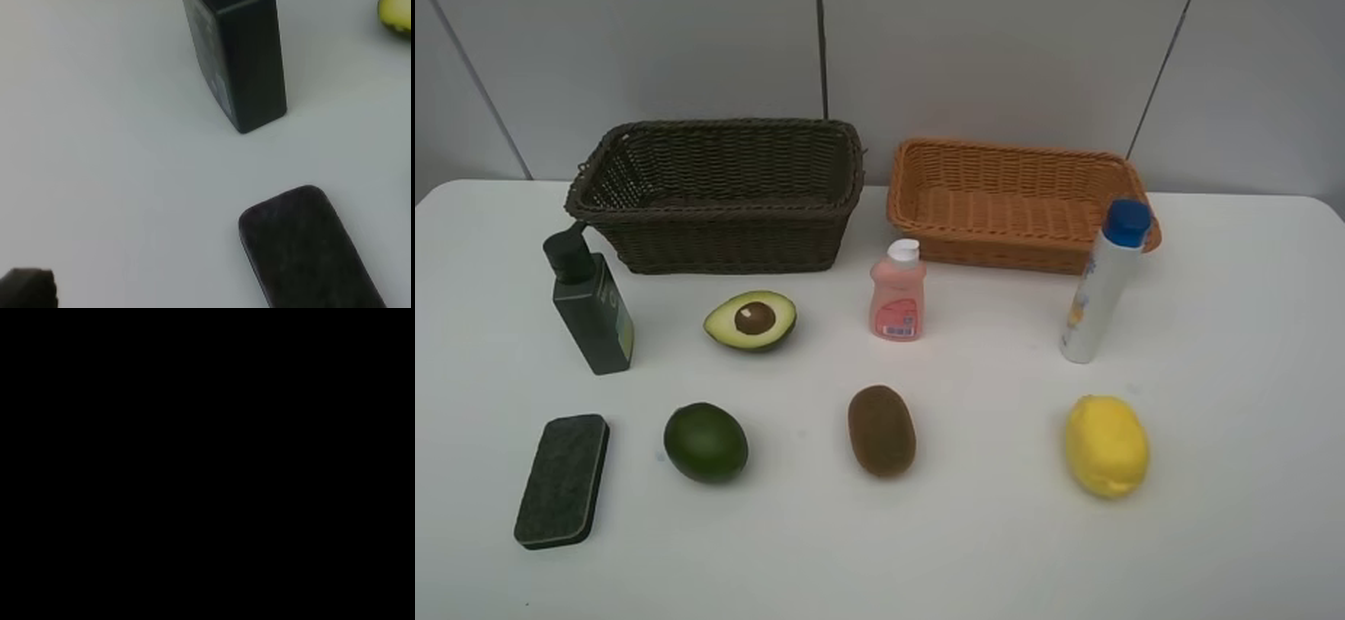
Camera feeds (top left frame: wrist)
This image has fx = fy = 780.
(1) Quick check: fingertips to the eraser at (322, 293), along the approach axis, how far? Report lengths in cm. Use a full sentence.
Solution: The remaining forward travel before the fingers are even with the eraser at (322, 293) is 21.6 cm.
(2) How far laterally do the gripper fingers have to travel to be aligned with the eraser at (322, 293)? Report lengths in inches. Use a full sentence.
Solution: Taken left-right from the claw, the eraser at (322, 293) is located 0.7 in right.
